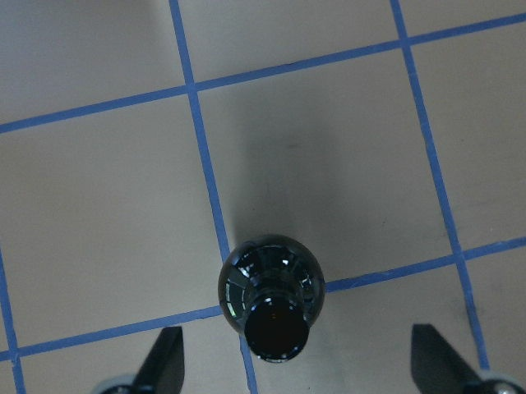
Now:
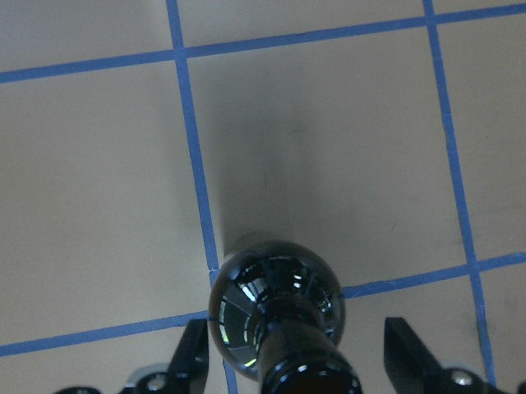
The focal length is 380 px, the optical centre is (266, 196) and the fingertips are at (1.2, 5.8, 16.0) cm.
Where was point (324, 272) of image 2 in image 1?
[308, 257]
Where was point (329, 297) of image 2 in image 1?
[310, 277]
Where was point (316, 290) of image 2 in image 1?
[300, 271]
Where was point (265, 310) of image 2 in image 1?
[257, 283]
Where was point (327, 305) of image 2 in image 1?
[308, 283]
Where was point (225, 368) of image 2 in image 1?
[243, 354]
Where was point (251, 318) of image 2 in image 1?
[246, 290]
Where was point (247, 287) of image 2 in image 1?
[245, 269]
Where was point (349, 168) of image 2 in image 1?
[341, 174]
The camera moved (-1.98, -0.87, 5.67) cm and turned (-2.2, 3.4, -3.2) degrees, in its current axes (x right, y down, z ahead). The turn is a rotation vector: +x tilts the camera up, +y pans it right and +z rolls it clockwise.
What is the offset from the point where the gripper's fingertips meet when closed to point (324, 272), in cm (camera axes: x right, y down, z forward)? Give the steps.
Match in image 1: (308, 257)
Lens distortion: small
With the camera's turn undone = (308, 257) rotated by (2.2, -3.4, 3.2) degrees = (282, 243)
Parallax in x = 282 − 324 = -42 px
Pixels from centre = 282 − 266 = 16 px
Depth = (focal length × move right − pixels from centre × move ahead) ÷ parallax = (380 × (-1.98) − 16 × 5.67) ÷ (-42) = (-752.4 − 90.72) ÷ (-42) = -843.12 ÷ (-42) = 20.1 cm
Right of the camera = (x − centre x) × depth ÷ focal length = (324 − 266) × 20.1 ÷ 380 = 3.1 cm
Down from the camera = (y − centre y) × depth ÷ focal length = (272 − 196) × 20.1 ÷ 380 = 4.0 cm
From the fingertips = (right, down, depth) − fingertips = (3.1, 4.0, 20.1) − (1.2, 5.8, 16.0) = (1.9, -1.8, 4.1) cm
Between the fingers? no
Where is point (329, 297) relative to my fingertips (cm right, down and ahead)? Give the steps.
Match in image 1: (310, 277)
Lens distortion: small
With the camera's turn undone = (310, 277) rotated by (2.2, -3.4, 3.2) degrees = (283, 263)
Parallax in x = 283 − 329 = -46 px
Pixels from centre = 283 − 266 = 17 px
Depth = (focal length × move right − pixels from centre × move ahead) ÷ parallax = (380 × (-1.98) − 17 × 5.67) ÷ (-46) = (-752.4 − 96.39) ÷ (-46) = -848.79 ÷ (-46) = 18.5 cm
Right of the camera = (x − centre x) × depth ÷ focal length = (329 − 266) × 18.5 ÷ 380 = 3.1 cm
Down from the camera = (y − centre y) × depth ÷ focal length = (297 − 196) × 18.5 ÷ 380 = 4.9 cm
From the fingertips = (right, down, depth) − fingertips = (3.1, 4.9, 18.5) − (1.2, 5.8, 16.0) = (1.9, -0.9, 2.5) cm
Between the fingers? no
